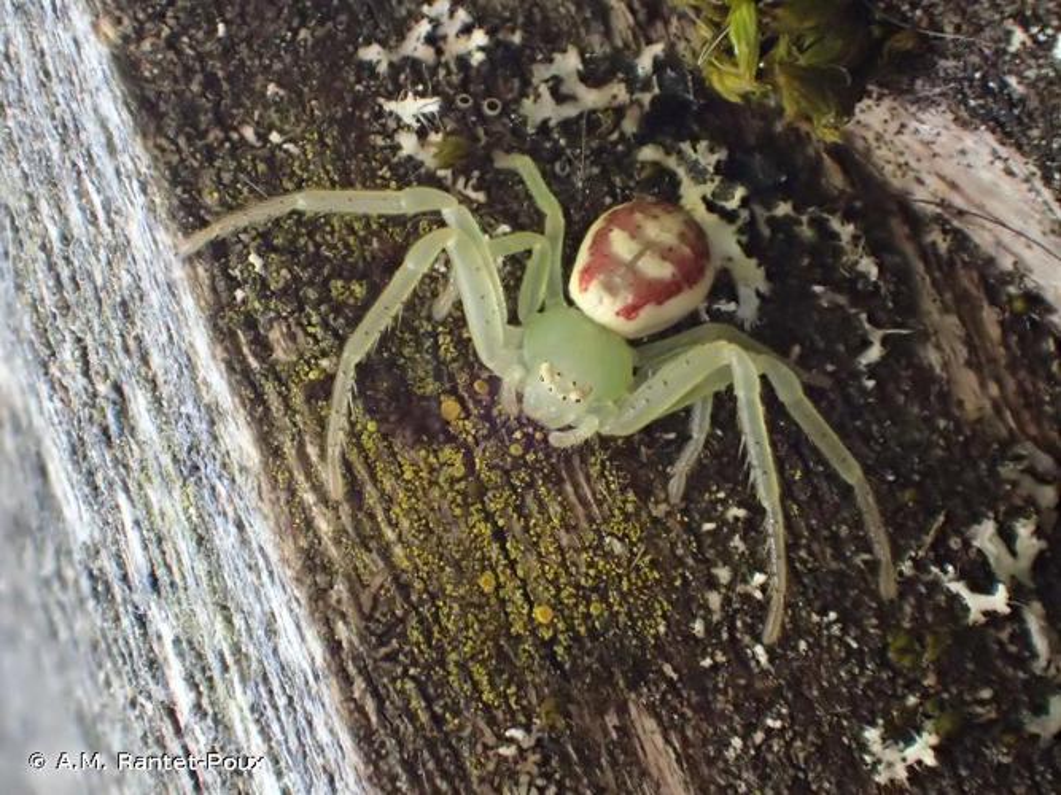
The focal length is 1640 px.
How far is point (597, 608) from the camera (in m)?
0.04
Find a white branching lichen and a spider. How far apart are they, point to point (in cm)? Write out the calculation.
White branching lichen: at (897, 754), depth ≈ 3.6 cm
Spider: at (587, 339), depth ≈ 4.1 cm
Difference across the image ≈ 1.1 cm
Depth difference = 4.1 - 3.6 = 0.5 cm
Total distance = √(difference across the image² + depth difference²) = √(1.1² + 0.5²) = 1.2 cm
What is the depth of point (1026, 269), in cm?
3.8
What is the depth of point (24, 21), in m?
0.04
